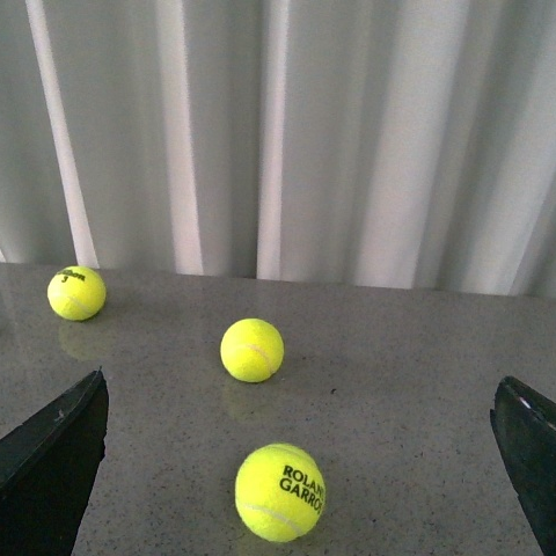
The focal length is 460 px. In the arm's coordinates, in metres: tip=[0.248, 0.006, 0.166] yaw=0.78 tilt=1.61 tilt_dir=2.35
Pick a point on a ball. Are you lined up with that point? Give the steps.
Ball: at (279, 485)
Going straight down, the gripper lands: below the picture
Offset right in the picture ≈ 0.005 m
Offset up in the picture ≈ 0.139 m
Picture right, in the arm's axes = (cos(yaw), sin(yaw)) = (cos(0.78), sin(0.78)) = (0.711, 0.703)
Picture up, in the arm's axes = (-sin(yaw), cos(yaw)) = (-0.703, 0.711)
Move = offset right × picture right + offset up × picture up = 0.005 × (0.711, 0.703) + 0.139 × (-0.703, 0.711) = (-0.094, 0.102) m
Goal = tip + move = (0.248, 0.006) + (-0.094, 0.102) = (0.154, 0.108) m
Distance to move = √((-0.094)² + 0.102²) = 0.139 m
Lined up (within 0.02 m)? 0.139 ≥ 0.02, so no
